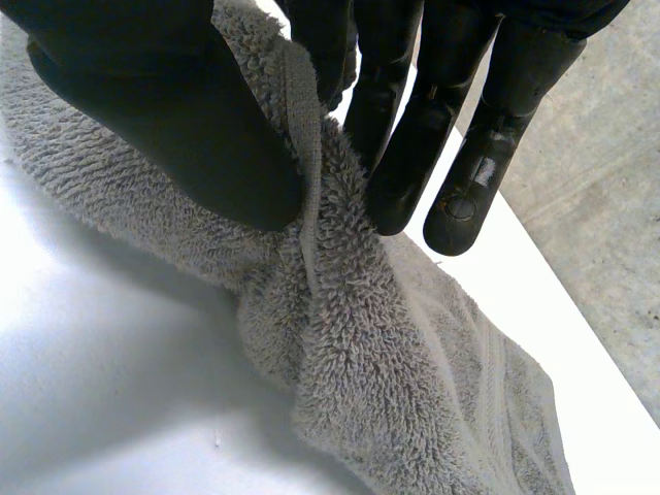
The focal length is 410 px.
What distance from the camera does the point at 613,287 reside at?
23.18 inches

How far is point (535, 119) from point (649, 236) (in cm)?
24.5

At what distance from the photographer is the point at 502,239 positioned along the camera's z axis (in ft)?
1.87

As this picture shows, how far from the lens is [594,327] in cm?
60.2

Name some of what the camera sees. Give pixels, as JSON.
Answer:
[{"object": "towel", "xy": [391, 392]}]

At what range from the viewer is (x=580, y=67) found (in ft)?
2.03

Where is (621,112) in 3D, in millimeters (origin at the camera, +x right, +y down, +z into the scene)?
(428, -191, 584)

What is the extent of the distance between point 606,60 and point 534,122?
0.403 ft

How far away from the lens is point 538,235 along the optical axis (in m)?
0.66

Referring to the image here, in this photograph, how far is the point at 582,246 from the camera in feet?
2.02

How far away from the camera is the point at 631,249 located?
57.4 cm

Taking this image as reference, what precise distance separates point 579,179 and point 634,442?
14.37 inches

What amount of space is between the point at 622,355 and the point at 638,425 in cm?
10.4

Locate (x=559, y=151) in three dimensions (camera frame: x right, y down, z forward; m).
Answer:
(0.369, -0.148, 0.639)

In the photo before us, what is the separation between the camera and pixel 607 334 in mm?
591
